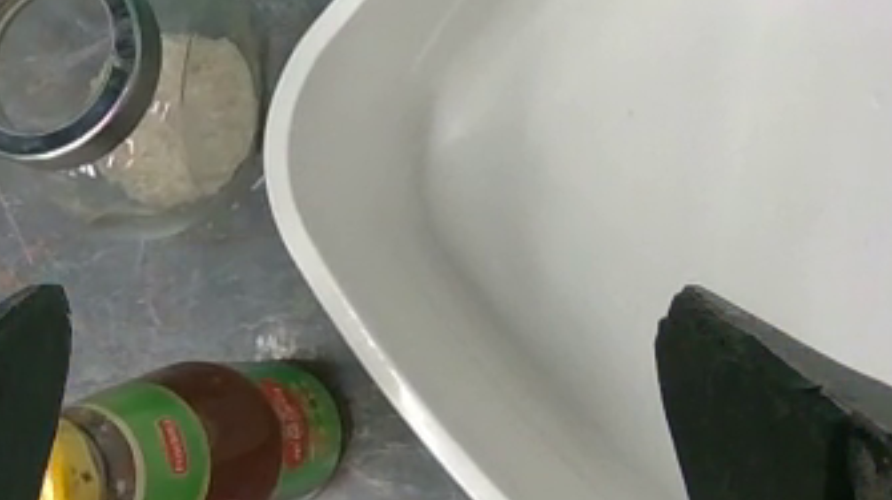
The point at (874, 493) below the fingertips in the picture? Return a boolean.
true
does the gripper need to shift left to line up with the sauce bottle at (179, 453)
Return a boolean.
true
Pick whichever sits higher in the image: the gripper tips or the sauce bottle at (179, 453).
the gripper tips
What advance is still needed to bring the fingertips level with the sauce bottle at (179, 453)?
3.1cm
